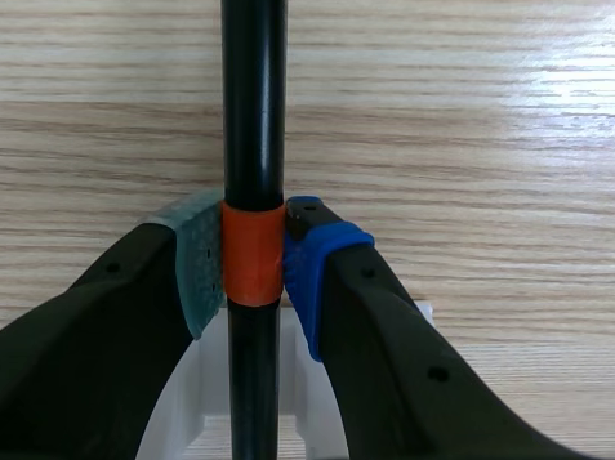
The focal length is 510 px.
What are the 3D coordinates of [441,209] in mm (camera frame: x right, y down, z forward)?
(37, -6, 141)

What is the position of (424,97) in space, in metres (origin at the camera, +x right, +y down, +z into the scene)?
(0.029, -0.033, 0.122)

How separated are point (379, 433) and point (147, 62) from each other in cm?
9.4

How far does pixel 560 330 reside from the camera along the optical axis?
6.71 inches

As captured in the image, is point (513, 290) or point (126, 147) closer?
point (126, 147)

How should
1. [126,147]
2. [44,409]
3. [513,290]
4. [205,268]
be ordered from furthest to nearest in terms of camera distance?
1. [513,290]
2. [126,147]
3. [205,268]
4. [44,409]

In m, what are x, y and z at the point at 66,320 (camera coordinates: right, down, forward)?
(-0.034, 0.013, 0.071)

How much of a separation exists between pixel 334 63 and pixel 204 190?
0.043 meters

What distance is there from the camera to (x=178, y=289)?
9.8cm

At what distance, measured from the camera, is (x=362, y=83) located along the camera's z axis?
12.0cm

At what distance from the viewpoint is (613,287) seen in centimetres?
16.0

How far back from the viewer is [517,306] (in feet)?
0.534

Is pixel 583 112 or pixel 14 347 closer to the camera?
pixel 14 347

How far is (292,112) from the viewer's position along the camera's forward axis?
124mm

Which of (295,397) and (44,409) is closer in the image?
(44,409)

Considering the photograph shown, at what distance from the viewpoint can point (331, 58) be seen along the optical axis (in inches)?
4.57

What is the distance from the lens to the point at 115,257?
89 mm

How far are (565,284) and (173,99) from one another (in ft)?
0.422

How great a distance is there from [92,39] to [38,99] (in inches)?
0.86

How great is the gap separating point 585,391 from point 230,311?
0.483ft

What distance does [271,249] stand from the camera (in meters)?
0.109

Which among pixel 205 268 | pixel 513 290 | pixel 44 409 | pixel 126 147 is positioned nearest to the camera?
pixel 44 409

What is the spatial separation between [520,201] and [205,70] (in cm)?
9.1
